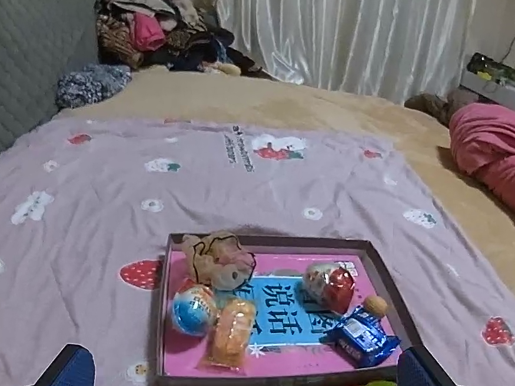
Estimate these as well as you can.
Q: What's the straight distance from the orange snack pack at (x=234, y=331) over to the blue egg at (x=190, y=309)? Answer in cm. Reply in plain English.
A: The blue egg at (x=190, y=309) lies at a distance from the orange snack pack at (x=234, y=331) of about 5.4 centimetres.
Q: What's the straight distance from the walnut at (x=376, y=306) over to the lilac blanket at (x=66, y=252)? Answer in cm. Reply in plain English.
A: The lilac blanket at (x=66, y=252) lies at a distance from the walnut at (x=376, y=306) of about 42.8 centimetres.
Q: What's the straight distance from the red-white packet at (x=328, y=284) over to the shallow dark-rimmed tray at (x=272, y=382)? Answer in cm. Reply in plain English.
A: The shallow dark-rimmed tray at (x=272, y=382) lies at a distance from the red-white packet at (x=328, y=284) of about 14.7 centimetres.
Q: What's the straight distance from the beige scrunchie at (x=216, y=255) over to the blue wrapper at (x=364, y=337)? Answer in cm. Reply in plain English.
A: The blue wrapper at (x=364, y=337) lies at a distance from the beige scrunchie at (x=216, y=255) of about 20.7 centimetres.
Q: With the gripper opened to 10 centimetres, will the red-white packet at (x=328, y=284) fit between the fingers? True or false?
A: True.
